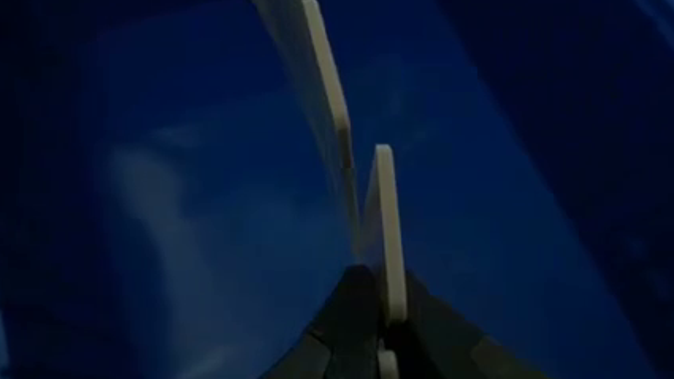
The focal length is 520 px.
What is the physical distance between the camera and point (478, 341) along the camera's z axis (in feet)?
0.234

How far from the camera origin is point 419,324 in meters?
0.078

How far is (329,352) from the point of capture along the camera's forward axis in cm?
6.9

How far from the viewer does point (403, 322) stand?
81 mm
